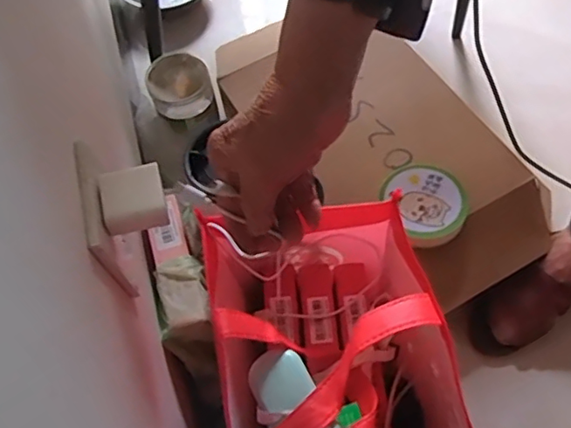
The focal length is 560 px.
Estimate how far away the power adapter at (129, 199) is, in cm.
38.4
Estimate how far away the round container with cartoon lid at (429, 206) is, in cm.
63.8
